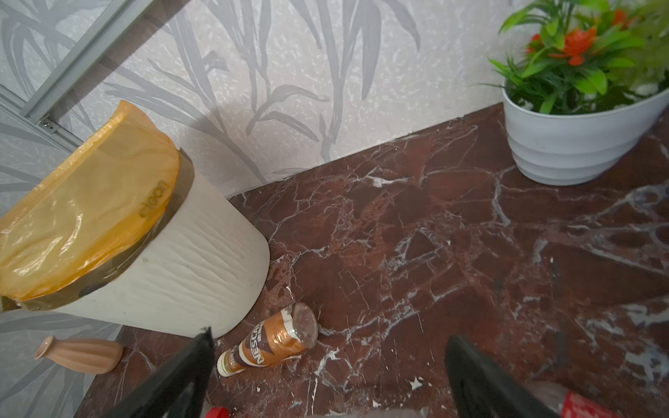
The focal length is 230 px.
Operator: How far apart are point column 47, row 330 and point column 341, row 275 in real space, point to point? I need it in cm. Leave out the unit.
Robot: 70.4
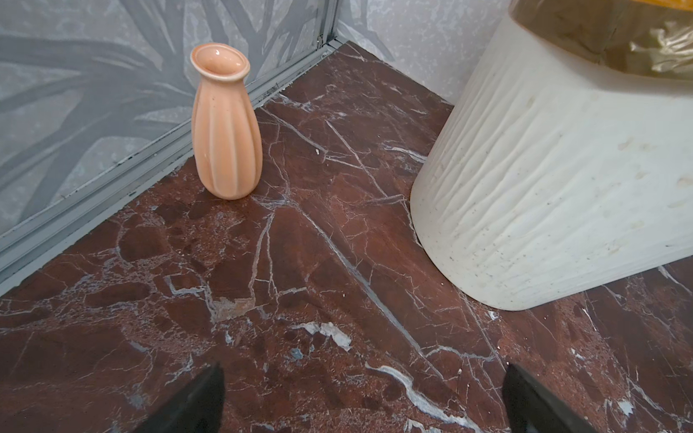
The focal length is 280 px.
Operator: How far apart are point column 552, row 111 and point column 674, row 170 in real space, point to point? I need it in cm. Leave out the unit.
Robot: 6.8
